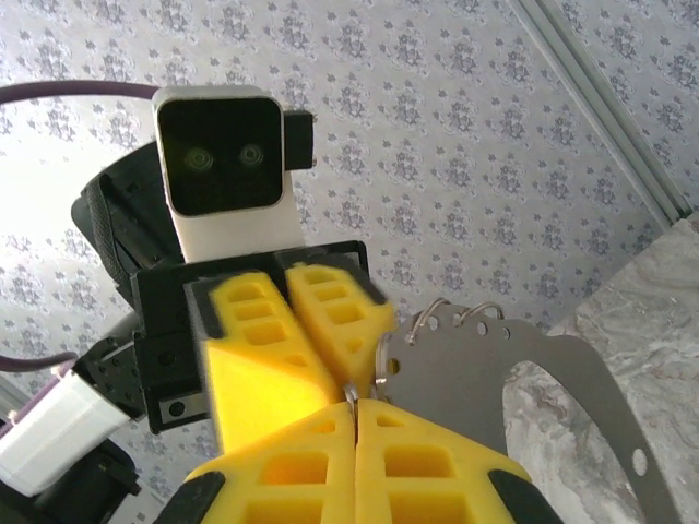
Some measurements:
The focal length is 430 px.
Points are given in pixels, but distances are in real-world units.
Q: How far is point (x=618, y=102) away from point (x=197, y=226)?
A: Just about 726 mm.
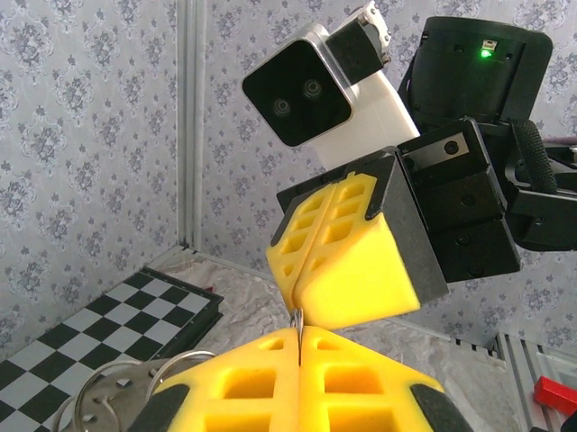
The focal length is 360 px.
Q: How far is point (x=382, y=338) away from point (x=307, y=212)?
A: Just about 579 mm.
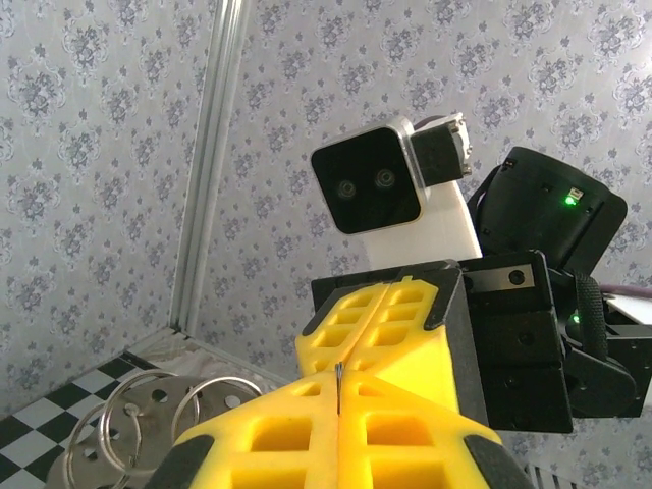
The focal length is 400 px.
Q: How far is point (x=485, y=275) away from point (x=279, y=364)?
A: Just about 727 mm.
